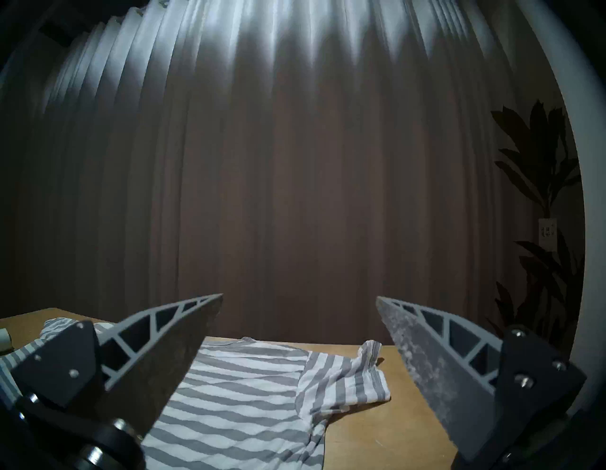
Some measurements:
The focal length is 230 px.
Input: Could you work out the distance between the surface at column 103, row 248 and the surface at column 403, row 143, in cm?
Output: 168.1 cm
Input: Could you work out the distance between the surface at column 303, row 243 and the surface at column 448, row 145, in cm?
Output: 83.6 cm
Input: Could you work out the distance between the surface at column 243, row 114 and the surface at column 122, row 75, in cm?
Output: 96.2 cm
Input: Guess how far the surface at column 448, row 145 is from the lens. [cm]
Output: 100.7 cm
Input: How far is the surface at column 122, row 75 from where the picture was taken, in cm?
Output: 122.4 cm
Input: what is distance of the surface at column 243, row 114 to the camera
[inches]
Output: 45.3 in
